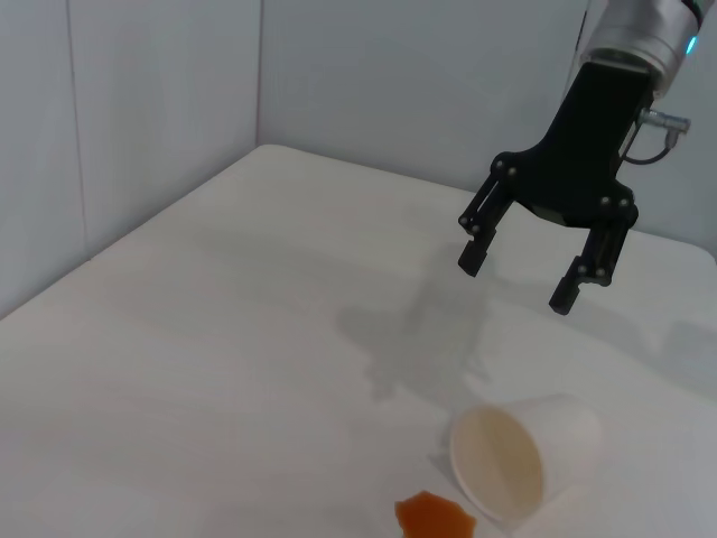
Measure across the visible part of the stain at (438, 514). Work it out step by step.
Physical span ≈ 4.5 cm
Endpoints: (396, 514), (467, 514)
Apparent span = 467 - 396 = 71 px
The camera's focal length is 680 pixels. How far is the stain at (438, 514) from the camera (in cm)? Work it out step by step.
Depth = focal length · physical span / apparent span = 680 · 4.5 / 71 = 43.1 cm
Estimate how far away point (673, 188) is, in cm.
82.3
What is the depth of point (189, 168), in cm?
77.3
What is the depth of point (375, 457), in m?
0.457
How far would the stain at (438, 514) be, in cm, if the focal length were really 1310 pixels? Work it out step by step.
Depth = focal length · physical span / apparent span = 1310 · 4.5 / 71 = 83.0 cm
